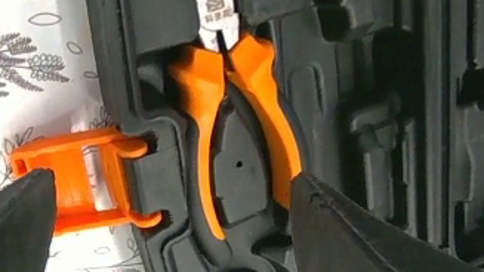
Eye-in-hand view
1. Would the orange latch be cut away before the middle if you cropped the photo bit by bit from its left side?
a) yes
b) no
a
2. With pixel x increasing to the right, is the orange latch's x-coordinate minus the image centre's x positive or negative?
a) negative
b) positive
a
